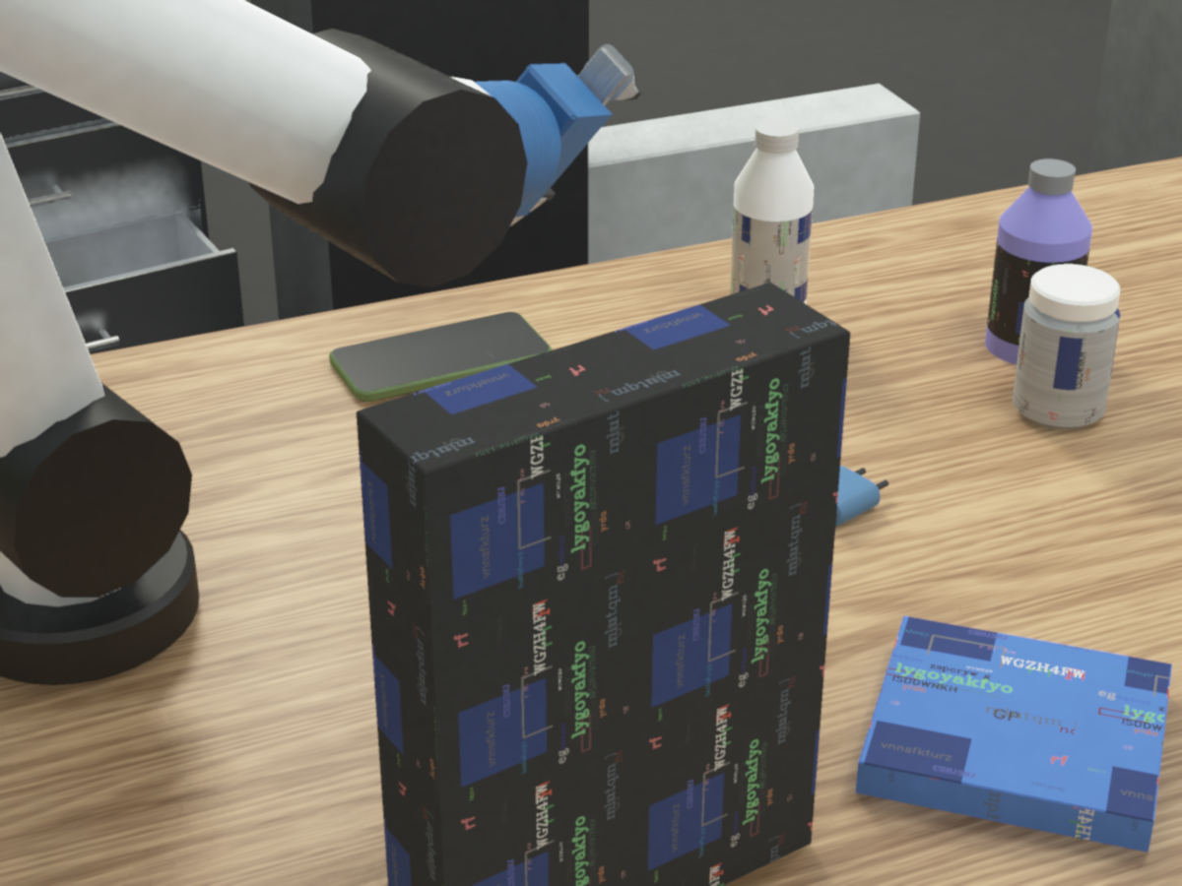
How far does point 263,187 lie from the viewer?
104.7 centimetres

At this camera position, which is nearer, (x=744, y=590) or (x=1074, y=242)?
(x=744, y=590)

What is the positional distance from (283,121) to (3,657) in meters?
0.34

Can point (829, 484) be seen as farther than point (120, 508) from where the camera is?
No

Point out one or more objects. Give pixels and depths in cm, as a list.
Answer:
- box [608,601]: 84.9 cm
- bottle [1033,248]: 137.6 cm

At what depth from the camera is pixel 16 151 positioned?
2556mm

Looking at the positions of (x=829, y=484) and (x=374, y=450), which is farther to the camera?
(x=829, y=484)

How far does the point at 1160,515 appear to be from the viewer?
1261 millimetres

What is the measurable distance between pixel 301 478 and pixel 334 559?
0.311 ft

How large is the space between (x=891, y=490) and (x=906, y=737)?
0.27 metres

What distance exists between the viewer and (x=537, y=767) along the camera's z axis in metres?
0.87

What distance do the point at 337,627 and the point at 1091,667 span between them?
41.8 cm

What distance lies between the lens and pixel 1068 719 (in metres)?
1.06

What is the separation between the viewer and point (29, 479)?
3.422 feet

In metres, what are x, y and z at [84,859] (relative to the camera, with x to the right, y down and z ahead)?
(-0.248, 0.204, 0.998)

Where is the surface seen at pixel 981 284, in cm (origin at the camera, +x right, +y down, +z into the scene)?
(29.2, -11.9, 152.9)

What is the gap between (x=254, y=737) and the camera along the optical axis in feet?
3.54

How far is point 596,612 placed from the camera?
0.85 m
